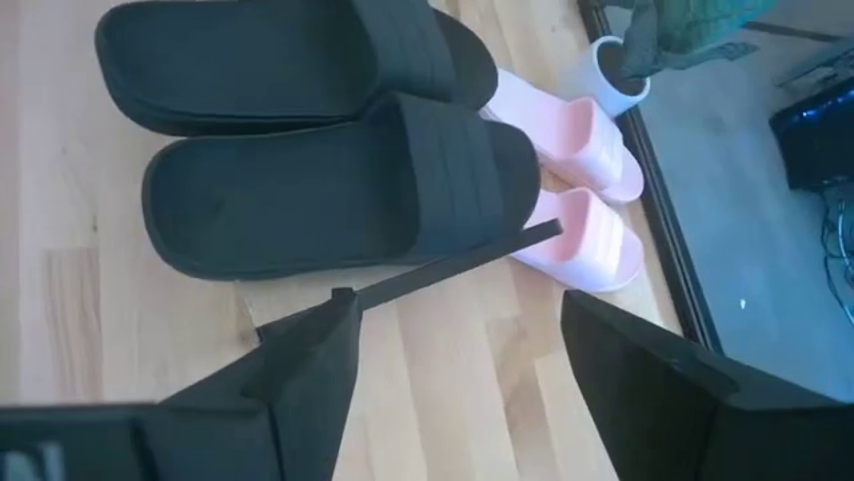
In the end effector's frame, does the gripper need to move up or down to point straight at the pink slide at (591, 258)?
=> Down
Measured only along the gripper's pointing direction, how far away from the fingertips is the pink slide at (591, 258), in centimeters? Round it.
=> 34 cm
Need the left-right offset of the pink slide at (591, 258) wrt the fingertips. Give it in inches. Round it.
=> Right by 7 in
